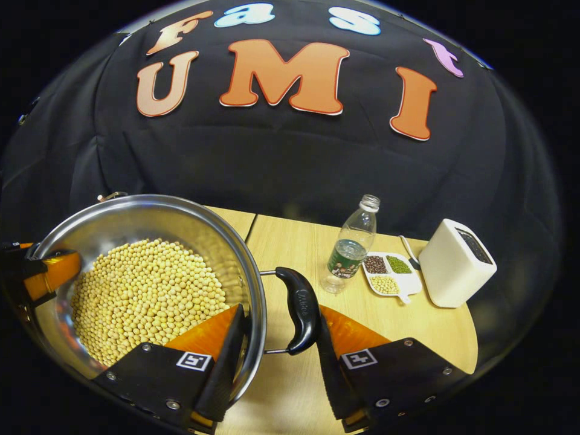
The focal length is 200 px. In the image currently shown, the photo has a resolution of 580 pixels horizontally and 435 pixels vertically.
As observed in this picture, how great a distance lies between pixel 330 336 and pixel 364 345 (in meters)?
0.019

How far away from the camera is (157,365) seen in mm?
41

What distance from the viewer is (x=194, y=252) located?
190mm

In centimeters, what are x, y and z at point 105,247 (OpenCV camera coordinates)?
(-22.0, 3.4, 15.8)

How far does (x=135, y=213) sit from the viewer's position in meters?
0.176

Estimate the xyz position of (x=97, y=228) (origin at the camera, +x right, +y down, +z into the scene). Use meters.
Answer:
(-0.224, 0.007, 0.151)

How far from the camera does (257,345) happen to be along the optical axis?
86 millimetres

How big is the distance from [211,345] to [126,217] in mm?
196

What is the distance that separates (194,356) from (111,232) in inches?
8.28

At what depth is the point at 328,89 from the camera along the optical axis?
16.40 inches

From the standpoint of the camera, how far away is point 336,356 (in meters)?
0.065

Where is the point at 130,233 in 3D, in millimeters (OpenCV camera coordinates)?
(-188, 16, 179)

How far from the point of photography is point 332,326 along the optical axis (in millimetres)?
94

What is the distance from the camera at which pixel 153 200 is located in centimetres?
17.7

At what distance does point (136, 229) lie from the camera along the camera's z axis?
7.19 inches
